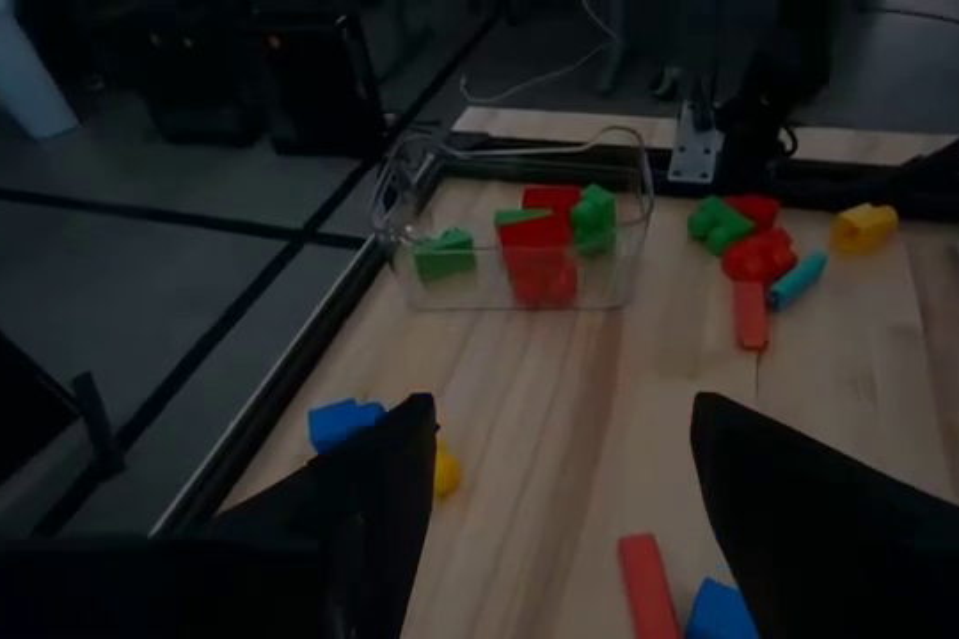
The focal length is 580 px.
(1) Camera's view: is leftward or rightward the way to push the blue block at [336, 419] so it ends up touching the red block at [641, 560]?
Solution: rightward
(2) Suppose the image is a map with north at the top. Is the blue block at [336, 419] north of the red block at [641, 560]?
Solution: yes
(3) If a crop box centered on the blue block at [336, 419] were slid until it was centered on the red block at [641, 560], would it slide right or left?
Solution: right
